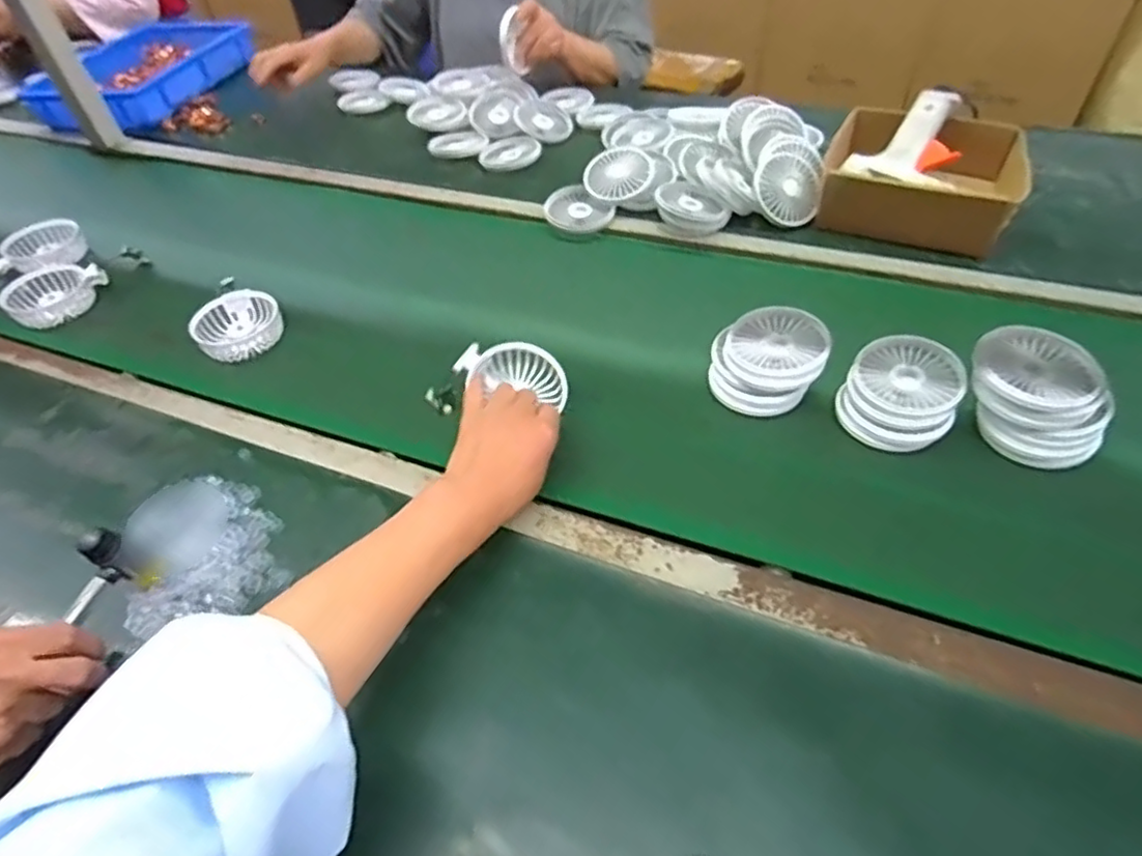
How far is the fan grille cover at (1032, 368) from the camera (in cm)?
52.8
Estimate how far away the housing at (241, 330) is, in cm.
71.8
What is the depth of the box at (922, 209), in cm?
79.2
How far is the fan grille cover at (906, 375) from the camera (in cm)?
57.8
